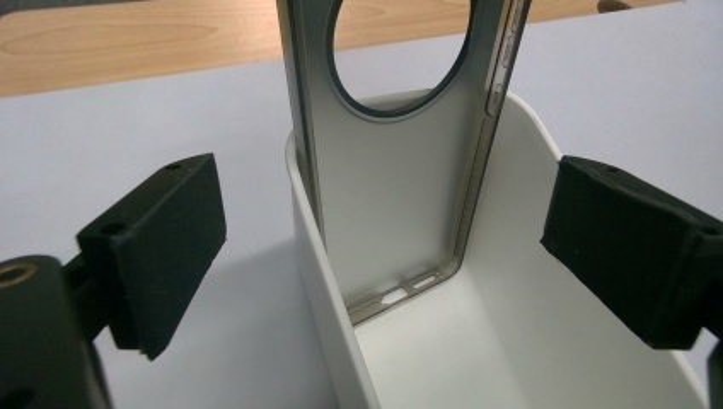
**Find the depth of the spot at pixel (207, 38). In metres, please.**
0.283

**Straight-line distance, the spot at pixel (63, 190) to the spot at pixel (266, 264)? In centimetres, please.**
11.4

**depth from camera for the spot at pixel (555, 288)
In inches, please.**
5.8

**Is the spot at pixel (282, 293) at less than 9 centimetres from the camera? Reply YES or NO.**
NO

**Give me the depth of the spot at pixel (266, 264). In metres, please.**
0.194

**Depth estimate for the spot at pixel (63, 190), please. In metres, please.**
0.193

